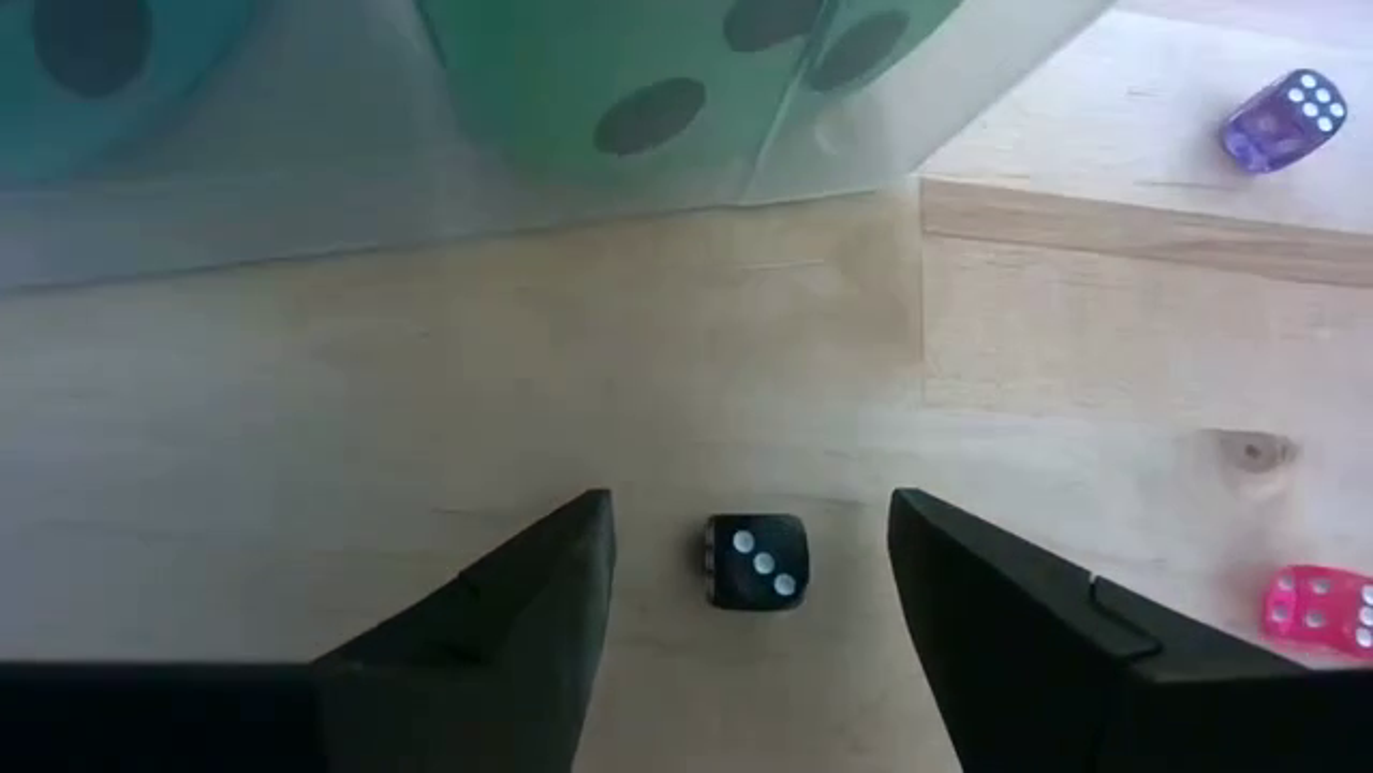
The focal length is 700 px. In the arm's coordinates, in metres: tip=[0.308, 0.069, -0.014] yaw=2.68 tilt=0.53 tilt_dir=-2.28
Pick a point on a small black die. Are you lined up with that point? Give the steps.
Small black die: at (756, 563)
Spot straight below the gripper: (756, 514)
Error right in the picture ≈ -0.002 m
Error up in the picture ≈ -0.008 m
Picture right, in the arm's axes = (cos(yaw), sin(yaw)) = (cos(2.68), sin(2.68)) = (-0.895, 0.445)
Picture up, in the arm's axes = (-sin(yaw), cos(yaw)) = (-0.445, -0.895)
Move = error right × picture right + error up × picture up = -0.002 × (-0.895, 0.445) + (-0.008) × (-0.445, -0.895) = (0.005, 0.006) m
New position = tip + move = (0.308, 0.069) + (0.005, 0.006) = (0.313, 0.075) m
Length of the move = √(0.005² + 0.006²) = 0.008 m
Lined up (within 0.02 m)? 0.008 < 0.02, so yes
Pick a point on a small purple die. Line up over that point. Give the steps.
Small purple die: at (1286, 117)
Spot straight below the gripper: (756, 514)
Error right in the picture ≈ 0.104 m
Error up in the picture ≈ 0.074 m
Picture right, in the arm's axes = (cos(yaw), sin(yaw)) = (cos(2.68), sin(2.68)) = (-0.895, 0.445)
Picture up, in the arm's axes = (-sin(yaw), cos(yaw)) = (-0.445, -0.895)
Move = error right × picture right + error up × picture up = 0.104 × (-0.895, 0.445) + 0.074 × (-0.445, -0.895) = (-0.126, -0.020) m
New position = tip + move = (0.308, 0.069) + (-0.126, -0.020) = (0.182, 0.049) m
Length of the move = √((-0.126)² + (-0.020)²) = 0.128 m
Already lined up (within 0.02 m)? 0.128 ≥ 0.02, so no
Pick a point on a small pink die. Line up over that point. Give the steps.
Small pink die: at (1320, 608)
Spot straight below the gripper: (756, 514)
Error right in the picture ≈ 0.097 m
Error up in the picture ≈ -0.016 m
Picture right, in the arm's axes = (cos(yaw), sin(yaw)) = (cos(2.68), sin(2.68)) = (-0.895, 0.445)
Picture up, in the arm's axes = (-sin(yaw), cos(yaw)) = (-0.445, -0.895)
Move = error right × picture right + error up × picture up = 0.097 × (-0.895, 0.445) + (-0.016) × (-0.445, -0.895) = (-0.080, 0.057) m
New position = tip + move = (0.308, 0.069) + (-0.080, 0.057) = (0.228, 0.126) m
Length of the move = √((-0.080)² + 0.057²) = 0.098 m
Already lined up (within 0.02 m)? 0.098 ≥ 0.02, so no
